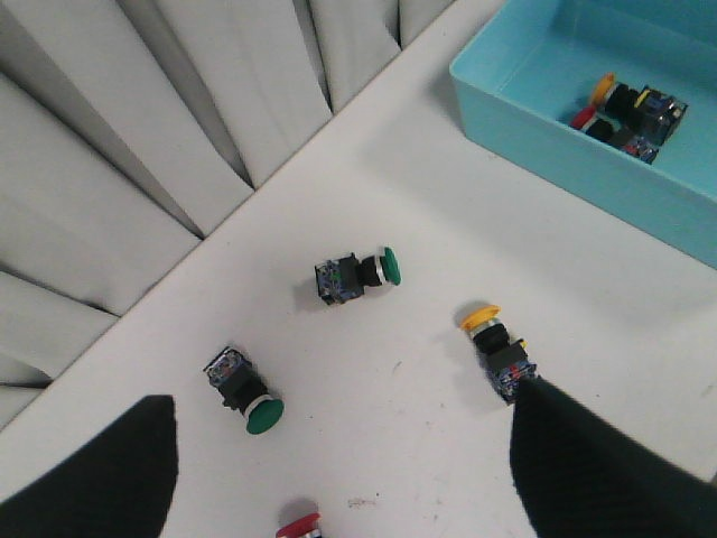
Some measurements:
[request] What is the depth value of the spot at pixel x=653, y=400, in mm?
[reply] About 444 mm.
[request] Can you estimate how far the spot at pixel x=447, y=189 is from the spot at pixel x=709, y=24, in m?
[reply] Looks like 0.299 m.
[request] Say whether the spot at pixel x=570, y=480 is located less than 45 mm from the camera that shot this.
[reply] No
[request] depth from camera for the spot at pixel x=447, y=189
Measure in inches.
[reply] Close to 22.1 in.
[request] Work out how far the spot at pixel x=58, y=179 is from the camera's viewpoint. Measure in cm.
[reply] About 39.6 cm from the camera.
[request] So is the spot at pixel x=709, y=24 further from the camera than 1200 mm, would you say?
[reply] No
